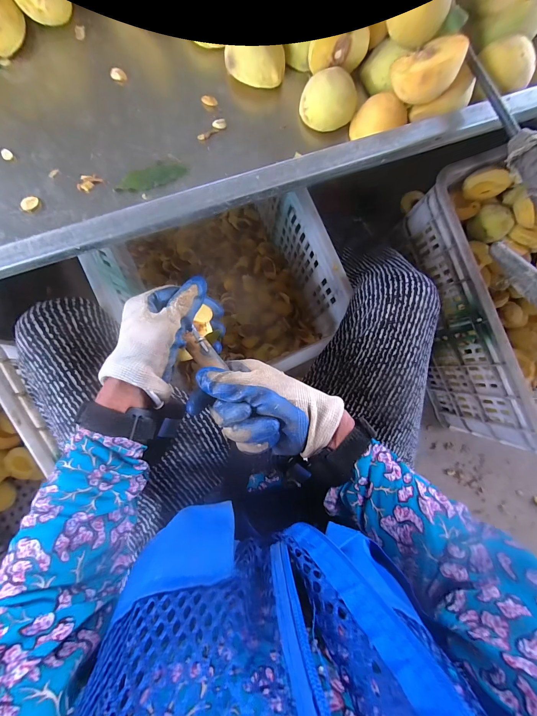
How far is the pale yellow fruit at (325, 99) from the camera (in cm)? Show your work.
Edges: (328, 67), (328, 132)
Physical size ~ 7.3 cm
Size in the image = 132 - 67 = 65 px
Focal length ~ 300 px
Depth = focal length * physical size / size in the image = 300 * 7.3 / 65 = 33.7 cm
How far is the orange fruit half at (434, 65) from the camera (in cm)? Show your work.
Edges: (391, 87), (469, 44)
Physical size ~ 8.9 cm
Size in the image = sqrt((469 - 391)**2 + (87 - 44)**2) = 89 px
Depth = focal length * physical size / size in the image = 300 * 8.9 / 89 = 30.0 cm
